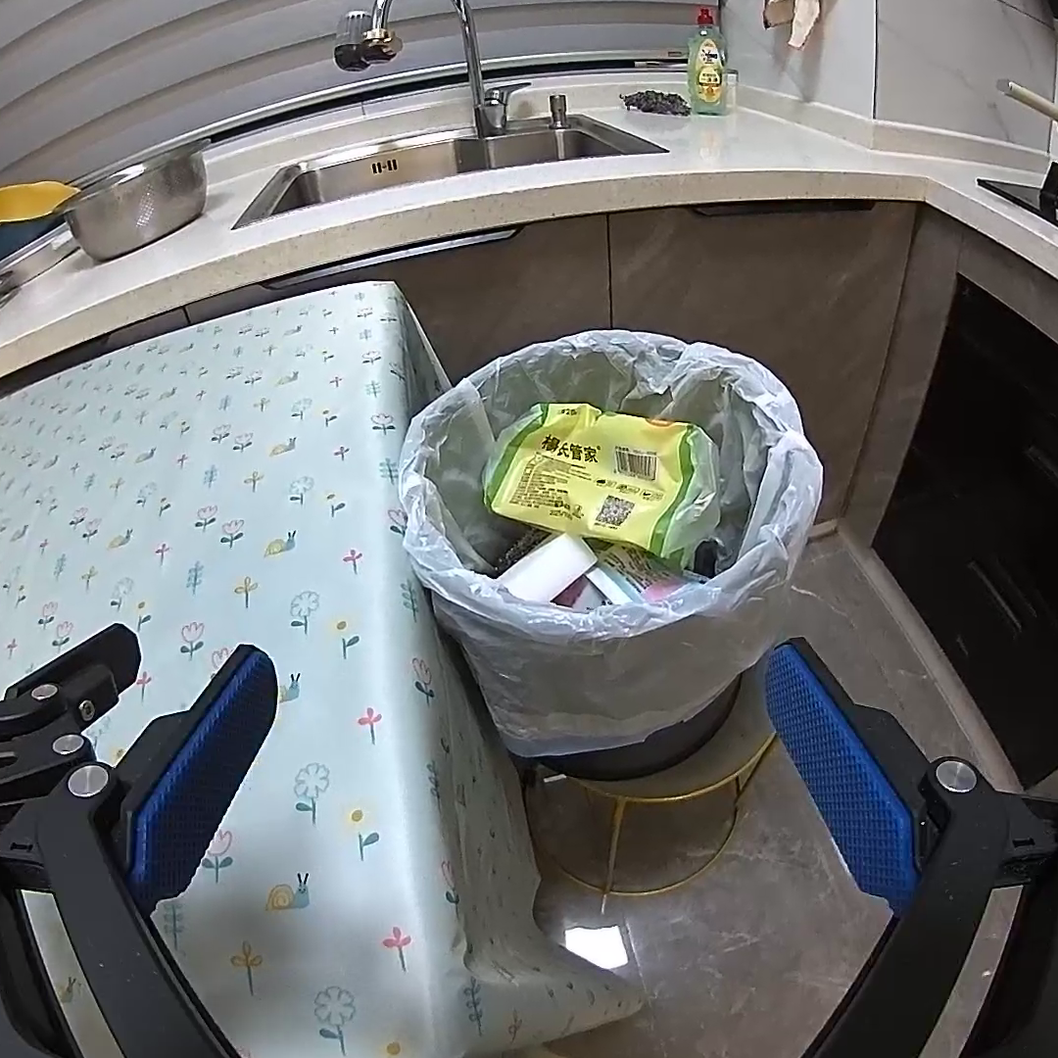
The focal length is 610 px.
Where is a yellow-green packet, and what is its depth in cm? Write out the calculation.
Location: (598, 476)
Edge pixels: (588, 540), (627, 414)
Span in the image = sqrt((627 - 588)^2 + (540 - 414)^2) = 132 px
True span: about 8.9 cm
Distance = focal length * true span / span in the image = 610 * 8.9 / 132 = 41.1 cm
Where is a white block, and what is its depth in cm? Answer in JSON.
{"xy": [549, 564], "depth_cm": 42.2}
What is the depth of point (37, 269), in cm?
79.2
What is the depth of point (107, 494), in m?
0.392
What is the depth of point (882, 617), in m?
1.034
